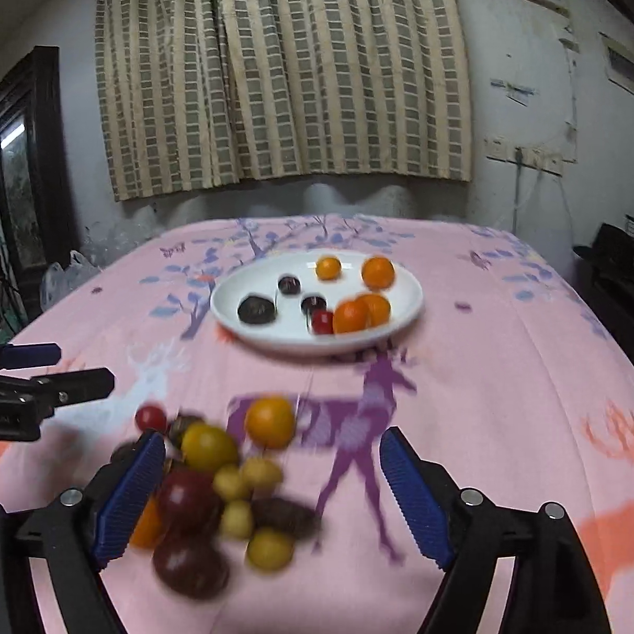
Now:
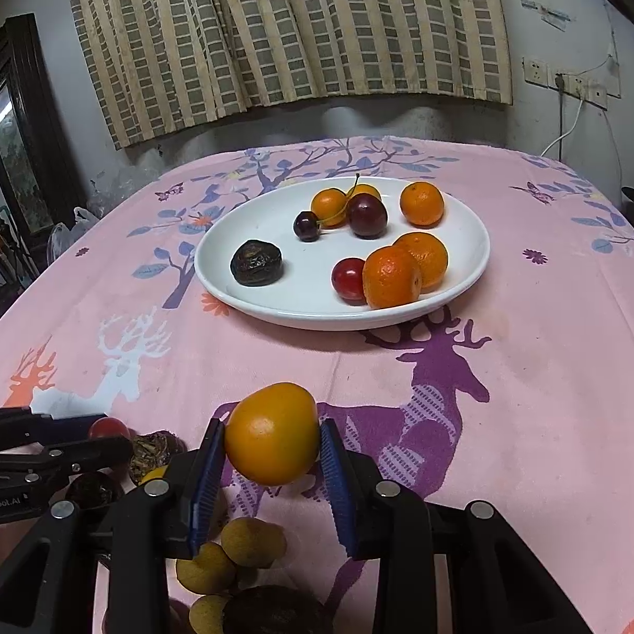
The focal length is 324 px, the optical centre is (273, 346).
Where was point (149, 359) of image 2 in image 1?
[174, 372]
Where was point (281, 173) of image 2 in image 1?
[269, 244]
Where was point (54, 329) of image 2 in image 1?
[80, 348]
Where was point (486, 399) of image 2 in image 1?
[414, 392]
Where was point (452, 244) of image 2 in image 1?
[395, 300]
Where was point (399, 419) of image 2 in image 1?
[355, 406]
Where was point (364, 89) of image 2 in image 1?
[343, 169]
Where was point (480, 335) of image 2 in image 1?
[411, 357]
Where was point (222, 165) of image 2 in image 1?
[218, 231]
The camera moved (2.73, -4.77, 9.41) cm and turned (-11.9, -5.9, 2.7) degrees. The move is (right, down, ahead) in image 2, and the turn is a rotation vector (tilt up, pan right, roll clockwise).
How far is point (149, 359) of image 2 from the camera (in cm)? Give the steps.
Match in image 1: (174, 372)
Lens distortion: too large to triangulate
Depth by eye ≈ 24.0 cm
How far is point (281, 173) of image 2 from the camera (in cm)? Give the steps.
Match in image 1: (269, 244)
Lens distortion: too large to triangulate
Depth by eye ≈ 45.6 cm
